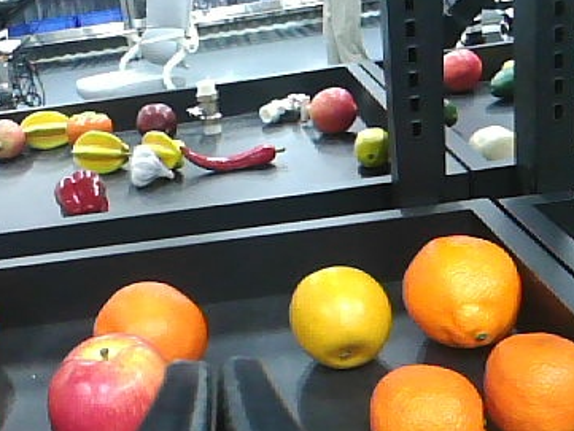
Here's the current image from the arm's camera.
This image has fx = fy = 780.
Tell me the x, y, z offset in centimetres from the gripper's fingertips to the red apple, along camera axes x right, y down, z forward.
-7.3, 8.0, 42.5
